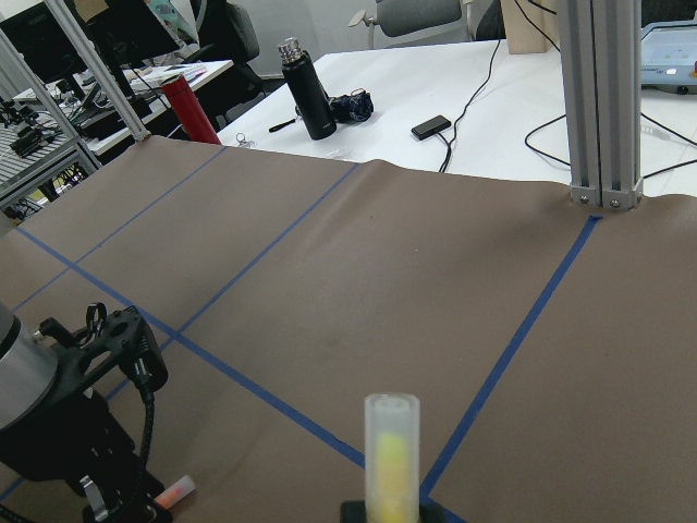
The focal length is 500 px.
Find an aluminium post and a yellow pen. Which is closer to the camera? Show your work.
Aluminium post: at (599, 98), depth ~ 47.6 cm
Yellow pen: at (391, 459), depth ~ 14.4 cm
Comparison: 14.4 < 47.6
Closer to the camera: yellow pen
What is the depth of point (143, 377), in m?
0.363
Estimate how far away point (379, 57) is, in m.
1.506
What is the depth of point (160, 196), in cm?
102.9
